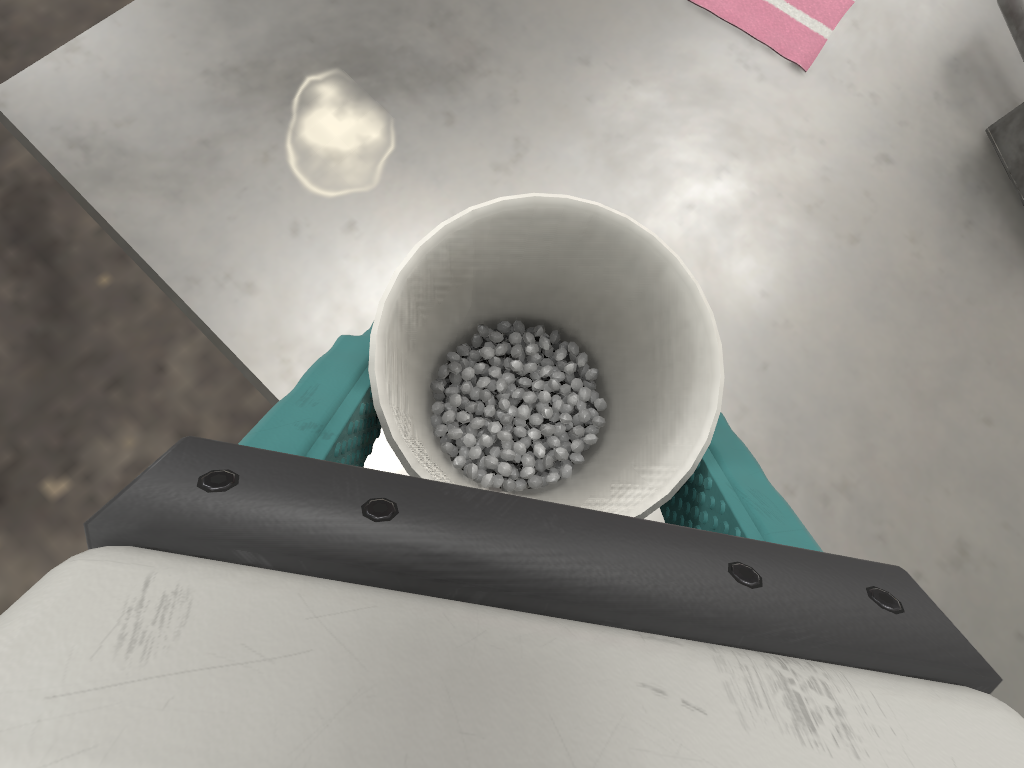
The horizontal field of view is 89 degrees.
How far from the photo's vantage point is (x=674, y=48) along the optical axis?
414mm

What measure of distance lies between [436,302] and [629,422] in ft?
0.237

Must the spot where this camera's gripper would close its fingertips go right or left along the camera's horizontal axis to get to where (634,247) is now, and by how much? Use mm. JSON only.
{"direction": "right", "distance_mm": 27}

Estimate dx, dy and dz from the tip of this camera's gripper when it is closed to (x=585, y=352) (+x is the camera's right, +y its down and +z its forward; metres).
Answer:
(0.023, -0.004, 0.011)

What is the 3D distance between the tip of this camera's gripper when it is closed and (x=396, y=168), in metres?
0.252

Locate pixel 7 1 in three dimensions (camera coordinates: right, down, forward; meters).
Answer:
(-1.291, -0.979, 1.325)

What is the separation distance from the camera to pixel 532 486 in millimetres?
186

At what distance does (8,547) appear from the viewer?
1064 millimetres

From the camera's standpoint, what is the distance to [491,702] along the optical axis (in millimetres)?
47

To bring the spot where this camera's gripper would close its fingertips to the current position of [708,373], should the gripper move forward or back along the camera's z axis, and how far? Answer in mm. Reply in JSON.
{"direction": "back", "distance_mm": 60}

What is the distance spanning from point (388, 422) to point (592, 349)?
0.322ft

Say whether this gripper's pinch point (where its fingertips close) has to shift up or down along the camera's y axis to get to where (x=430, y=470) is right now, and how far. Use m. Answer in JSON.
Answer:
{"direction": "down", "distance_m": 0.028}

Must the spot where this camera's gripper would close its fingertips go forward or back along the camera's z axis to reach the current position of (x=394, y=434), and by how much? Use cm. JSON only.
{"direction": "back", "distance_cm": 7.2}

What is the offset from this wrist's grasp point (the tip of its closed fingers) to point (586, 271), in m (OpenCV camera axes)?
(0.017, -0.025, -0.031)

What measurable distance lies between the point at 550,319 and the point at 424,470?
0.316 ft

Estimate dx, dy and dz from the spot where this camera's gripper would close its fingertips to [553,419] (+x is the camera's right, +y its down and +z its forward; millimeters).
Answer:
(11, 21, 9)

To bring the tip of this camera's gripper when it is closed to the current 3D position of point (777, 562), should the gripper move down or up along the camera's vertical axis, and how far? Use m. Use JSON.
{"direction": "down", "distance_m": 0.034}

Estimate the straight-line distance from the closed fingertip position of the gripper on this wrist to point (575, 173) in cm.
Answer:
25.0

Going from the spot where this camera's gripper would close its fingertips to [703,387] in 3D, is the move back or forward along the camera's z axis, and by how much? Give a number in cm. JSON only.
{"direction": "back", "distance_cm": 5.9}

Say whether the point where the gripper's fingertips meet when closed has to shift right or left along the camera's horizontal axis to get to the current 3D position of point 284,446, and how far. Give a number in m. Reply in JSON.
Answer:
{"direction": "left", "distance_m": 0.045}
